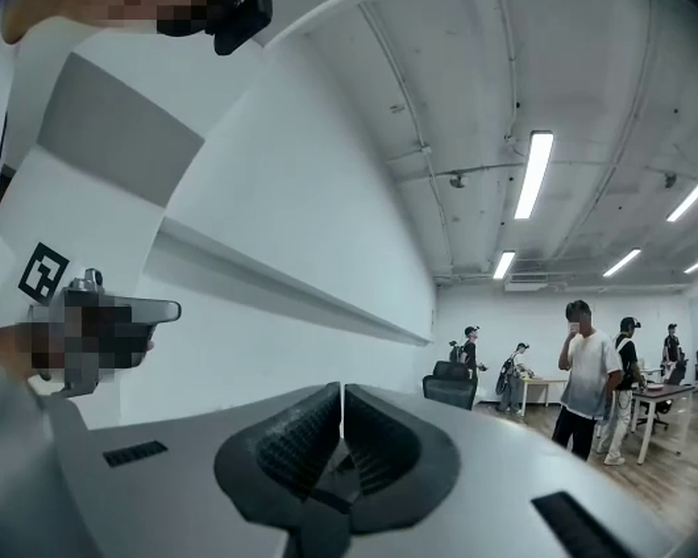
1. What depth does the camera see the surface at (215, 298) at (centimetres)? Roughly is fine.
69 cm
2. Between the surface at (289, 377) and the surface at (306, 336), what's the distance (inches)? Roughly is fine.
10 in
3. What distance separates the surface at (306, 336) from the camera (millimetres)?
1148 mm
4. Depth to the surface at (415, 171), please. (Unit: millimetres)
2265 mm
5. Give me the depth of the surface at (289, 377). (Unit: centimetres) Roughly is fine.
100 cm
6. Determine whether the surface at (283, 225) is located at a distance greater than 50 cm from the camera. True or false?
true
